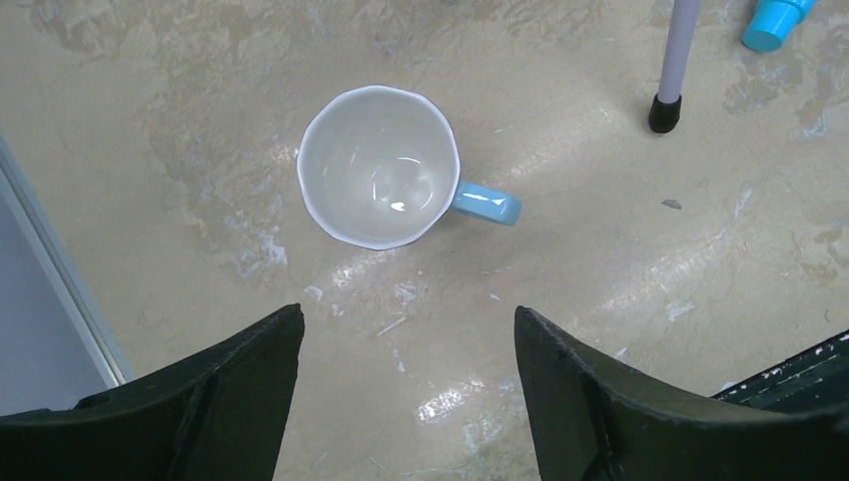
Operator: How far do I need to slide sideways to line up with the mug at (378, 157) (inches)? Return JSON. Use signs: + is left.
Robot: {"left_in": 1}
